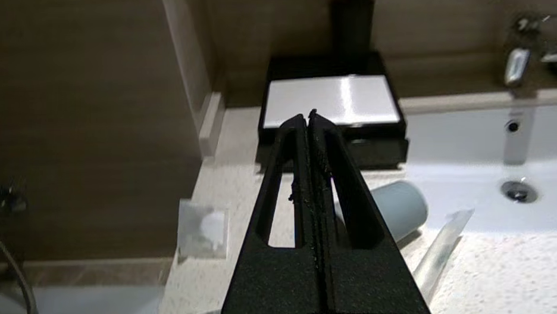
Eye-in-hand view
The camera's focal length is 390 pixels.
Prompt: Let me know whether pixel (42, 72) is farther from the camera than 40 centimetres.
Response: Yes.

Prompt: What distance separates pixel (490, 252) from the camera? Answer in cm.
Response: 44.8

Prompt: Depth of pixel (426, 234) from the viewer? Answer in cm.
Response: 47.7

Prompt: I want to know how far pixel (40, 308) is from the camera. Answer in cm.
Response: 71.4

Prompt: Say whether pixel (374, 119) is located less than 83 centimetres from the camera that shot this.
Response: Yes.

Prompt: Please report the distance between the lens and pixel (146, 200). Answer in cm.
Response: 70.0

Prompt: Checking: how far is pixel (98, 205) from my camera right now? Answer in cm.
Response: 71.3

